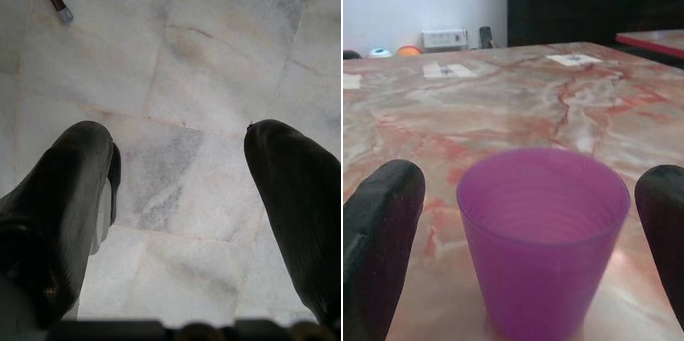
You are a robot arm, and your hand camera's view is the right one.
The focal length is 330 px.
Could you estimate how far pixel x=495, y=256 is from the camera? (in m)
0.125 m from the camera.

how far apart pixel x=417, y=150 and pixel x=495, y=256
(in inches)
Somewhere around 9.8 in.

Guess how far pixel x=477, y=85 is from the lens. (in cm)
55.8 cm.

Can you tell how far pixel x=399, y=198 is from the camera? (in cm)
Looks like 8.0 cm.

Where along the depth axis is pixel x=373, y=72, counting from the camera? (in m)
0.640 m or so.

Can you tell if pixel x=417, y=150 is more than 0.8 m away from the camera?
No.

